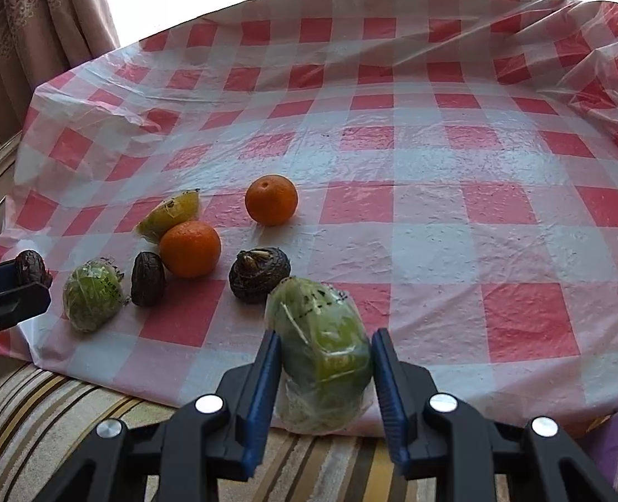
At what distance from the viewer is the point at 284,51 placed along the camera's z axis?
529 millimetres

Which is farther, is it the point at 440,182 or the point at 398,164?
the point at 398,164

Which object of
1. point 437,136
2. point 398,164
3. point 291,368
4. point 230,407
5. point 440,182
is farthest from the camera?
point 437,136

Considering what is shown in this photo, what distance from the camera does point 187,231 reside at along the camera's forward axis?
0.752 ft

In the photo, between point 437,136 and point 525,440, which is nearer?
point 525,440

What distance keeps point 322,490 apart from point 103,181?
1.571ft

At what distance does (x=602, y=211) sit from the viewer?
0.677ft

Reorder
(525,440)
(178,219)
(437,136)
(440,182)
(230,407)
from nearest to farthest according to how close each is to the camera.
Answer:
1. (525,440)
2. (230,407)
3. (178,219)
4. (440,182)
5. (437,136)

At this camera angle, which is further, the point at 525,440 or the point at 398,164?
the point at 398,164

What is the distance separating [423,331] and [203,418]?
13.9 centimetres

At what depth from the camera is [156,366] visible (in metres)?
0.197

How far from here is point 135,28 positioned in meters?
0.599

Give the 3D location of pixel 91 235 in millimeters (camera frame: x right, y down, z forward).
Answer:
(-251, -19, 336)

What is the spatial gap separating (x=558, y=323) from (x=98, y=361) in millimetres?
307

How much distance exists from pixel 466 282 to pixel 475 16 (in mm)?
516

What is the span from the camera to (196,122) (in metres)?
0.495

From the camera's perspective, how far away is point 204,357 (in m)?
0.196

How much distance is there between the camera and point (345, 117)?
0.397 metres

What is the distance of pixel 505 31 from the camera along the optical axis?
0.397 m

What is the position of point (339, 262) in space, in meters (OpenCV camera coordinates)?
(0.021, 0.008, 0.229)

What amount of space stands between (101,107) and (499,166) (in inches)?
22.05

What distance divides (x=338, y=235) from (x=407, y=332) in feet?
0.309

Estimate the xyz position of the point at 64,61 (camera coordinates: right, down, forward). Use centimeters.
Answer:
(-55.8, -42.6, 53.3)
